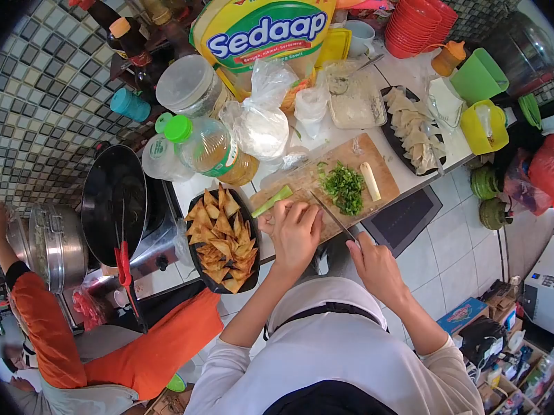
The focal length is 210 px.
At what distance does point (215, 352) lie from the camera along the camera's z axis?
0.949 ft

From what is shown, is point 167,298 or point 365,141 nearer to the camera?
point 365,141

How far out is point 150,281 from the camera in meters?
0.675

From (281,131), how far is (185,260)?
1.429ft

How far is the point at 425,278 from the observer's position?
1.204 m

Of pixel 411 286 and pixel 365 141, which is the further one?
pixel 411 286

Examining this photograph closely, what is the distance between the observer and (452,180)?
117.0cm

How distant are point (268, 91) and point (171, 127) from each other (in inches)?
4.74

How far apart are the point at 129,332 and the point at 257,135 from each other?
80.4 centimetres

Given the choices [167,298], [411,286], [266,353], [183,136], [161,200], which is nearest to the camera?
[183,136]

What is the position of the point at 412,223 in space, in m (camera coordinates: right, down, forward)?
(0.897, 0.102, 1.205)

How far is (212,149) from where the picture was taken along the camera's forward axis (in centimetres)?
25.4

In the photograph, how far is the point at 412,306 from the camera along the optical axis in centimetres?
25.5

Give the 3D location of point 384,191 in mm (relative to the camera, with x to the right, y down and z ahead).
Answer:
(191, -30, 346)

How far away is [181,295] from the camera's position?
103.4 cm

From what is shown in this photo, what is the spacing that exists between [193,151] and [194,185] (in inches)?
7.55

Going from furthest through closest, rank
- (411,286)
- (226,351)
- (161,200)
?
1. (411,286)
2. (161,200)
3. (226,351)

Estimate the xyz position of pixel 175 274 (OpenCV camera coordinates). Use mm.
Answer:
(-359, 232, 664)

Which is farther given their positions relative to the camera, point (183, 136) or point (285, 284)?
point (285, 284)

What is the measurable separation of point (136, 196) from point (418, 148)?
739 millimetres

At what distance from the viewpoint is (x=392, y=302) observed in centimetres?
26.0

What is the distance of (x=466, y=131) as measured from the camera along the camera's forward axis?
35.9 cm

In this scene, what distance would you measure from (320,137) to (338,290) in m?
0.324
